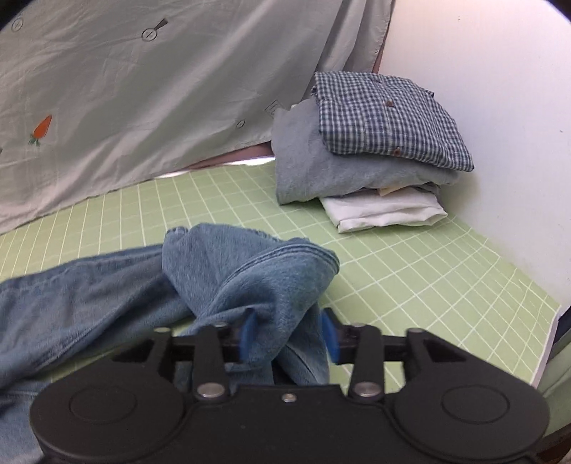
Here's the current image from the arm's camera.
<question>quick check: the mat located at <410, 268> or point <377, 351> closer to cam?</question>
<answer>Point <377, 351>.</answer>
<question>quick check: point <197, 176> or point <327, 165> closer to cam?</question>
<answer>Point <327, 165>.</answer>
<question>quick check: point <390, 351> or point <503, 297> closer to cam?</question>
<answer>Point <390, 351>.</answer>
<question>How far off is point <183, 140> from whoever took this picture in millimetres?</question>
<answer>490mm.</answer>
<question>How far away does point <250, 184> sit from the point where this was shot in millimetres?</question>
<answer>509mm.</answer>
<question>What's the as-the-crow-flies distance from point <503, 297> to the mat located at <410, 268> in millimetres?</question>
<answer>195mm.</answer>
